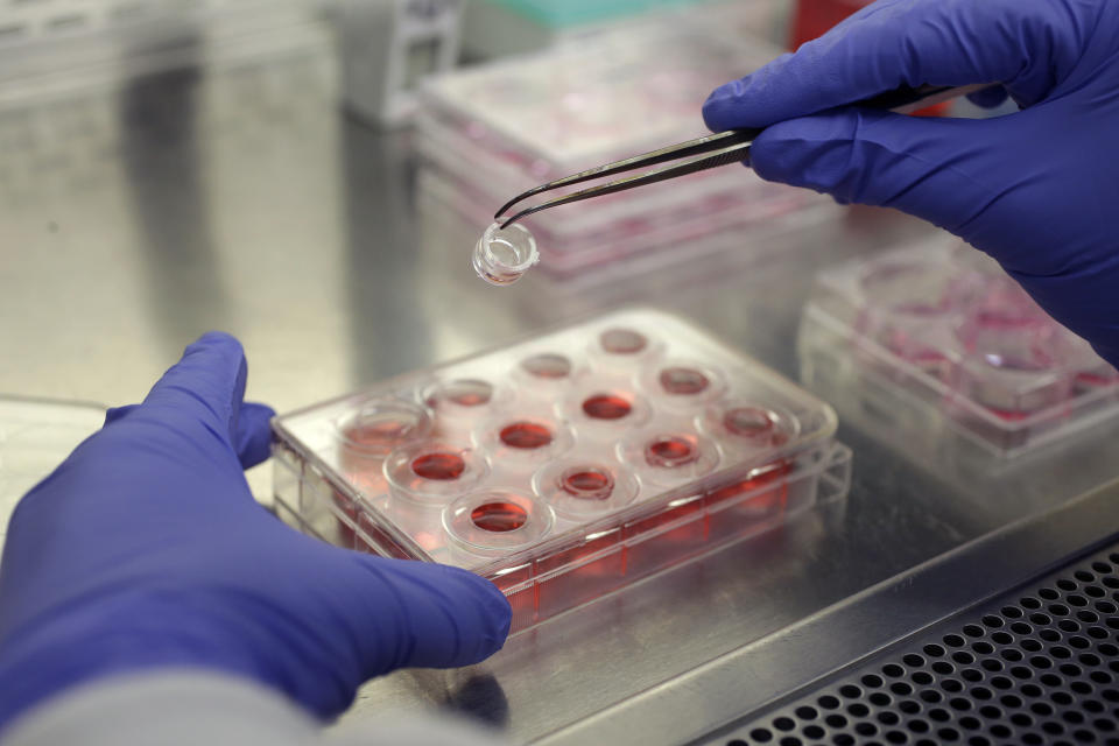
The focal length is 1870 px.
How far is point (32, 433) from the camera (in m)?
0.49
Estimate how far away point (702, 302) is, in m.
0.60
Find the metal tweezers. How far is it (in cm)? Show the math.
Location: (706, 150)
Edges: (497, 213), (990, 84)
Span in the image = √((990 − 497)² + (213 − 84)²) = 510 px
Actual span ≈ 12.7 cm
Distance from the camera = focal length × actual span / span in the image = 1870 × 12.7 / 510 = 46.6 cm
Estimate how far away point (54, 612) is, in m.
0.37
